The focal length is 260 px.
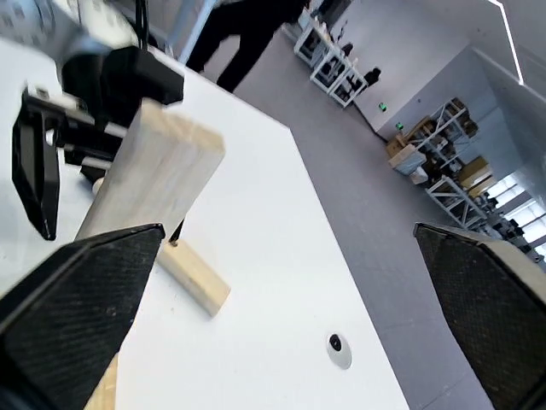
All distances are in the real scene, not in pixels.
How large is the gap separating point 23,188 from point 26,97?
0.062 metres

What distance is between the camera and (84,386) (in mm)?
59

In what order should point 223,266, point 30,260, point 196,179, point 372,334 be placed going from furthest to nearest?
point 372,334 → point 223,266 → point 30,260 → point 196,179

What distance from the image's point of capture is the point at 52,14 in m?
0.192

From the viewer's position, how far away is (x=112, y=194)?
0.164m

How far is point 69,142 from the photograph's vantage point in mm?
192

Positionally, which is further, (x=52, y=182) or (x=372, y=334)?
(x=372, y=334)

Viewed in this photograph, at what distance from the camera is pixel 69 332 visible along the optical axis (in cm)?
5.5

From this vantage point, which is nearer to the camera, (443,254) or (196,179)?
(443,254)

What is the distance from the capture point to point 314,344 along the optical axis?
0.406 meters

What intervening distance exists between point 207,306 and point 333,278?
11.74 inches

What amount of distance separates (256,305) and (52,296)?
1.146 ft

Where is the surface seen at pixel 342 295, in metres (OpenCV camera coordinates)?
(0.118, 0.160, 0.525)

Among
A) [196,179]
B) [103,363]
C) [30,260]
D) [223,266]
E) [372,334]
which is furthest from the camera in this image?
[372,334]

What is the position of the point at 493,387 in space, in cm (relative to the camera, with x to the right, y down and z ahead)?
(5.0, 4.1, 6.1)

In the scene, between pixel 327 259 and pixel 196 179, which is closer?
pixel 196 179

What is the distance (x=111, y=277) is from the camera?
2.70 inches

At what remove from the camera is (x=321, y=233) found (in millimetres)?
622

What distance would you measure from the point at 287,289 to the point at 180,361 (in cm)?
20.6

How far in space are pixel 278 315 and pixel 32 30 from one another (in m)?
0.402

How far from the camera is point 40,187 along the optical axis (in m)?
0.171

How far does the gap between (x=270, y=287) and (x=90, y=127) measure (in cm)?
31.5

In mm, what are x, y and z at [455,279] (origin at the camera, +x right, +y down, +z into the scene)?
(49, 18, 75)
